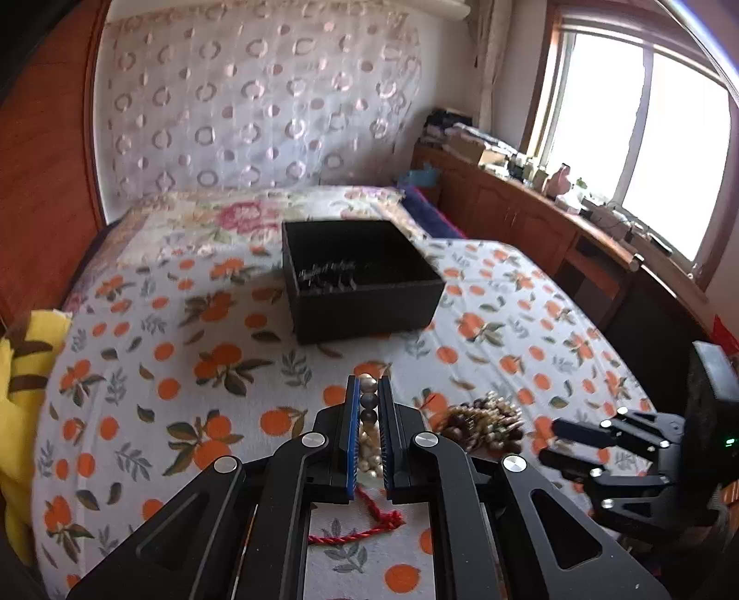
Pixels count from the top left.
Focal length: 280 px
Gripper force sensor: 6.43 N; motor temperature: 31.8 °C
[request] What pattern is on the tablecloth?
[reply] It has orange fruits and green leaves on a white background.
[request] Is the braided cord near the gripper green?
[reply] No, it's red.
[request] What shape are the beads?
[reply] Round
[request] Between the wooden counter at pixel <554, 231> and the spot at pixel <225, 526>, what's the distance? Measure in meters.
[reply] 1.518 m
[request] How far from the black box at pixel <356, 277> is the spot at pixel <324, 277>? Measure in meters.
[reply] 0.034 m
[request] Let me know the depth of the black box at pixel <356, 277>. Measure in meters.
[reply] 0.299 m
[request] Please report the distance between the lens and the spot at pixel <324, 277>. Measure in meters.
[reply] 0.291 m
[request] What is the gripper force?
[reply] 6.43 N
